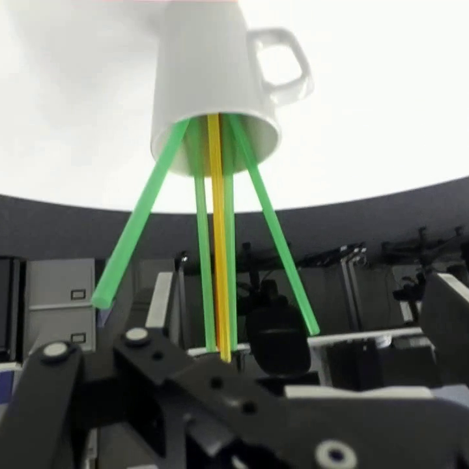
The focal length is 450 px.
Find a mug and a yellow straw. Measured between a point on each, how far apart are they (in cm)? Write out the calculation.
Mug: pixel (209, 73), depth ~ 27.6 cm
Yellow straw: pixel (215, 152), depth ~ 32.1 cm
Difference across the image ~ 4.0 cm
Depth difference = 32.1 - 27.6 = 4.5 cm
Total distance = sqrt(difference across the image**2 + depth difference**2) = sqrt(4.0**2 + 4.5**2) = 6.0 cm
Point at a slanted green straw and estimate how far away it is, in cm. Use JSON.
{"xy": [198, 176], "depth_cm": 33.2}
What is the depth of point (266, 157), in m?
0.32
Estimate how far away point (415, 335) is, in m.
3.63
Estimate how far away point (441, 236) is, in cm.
372.2
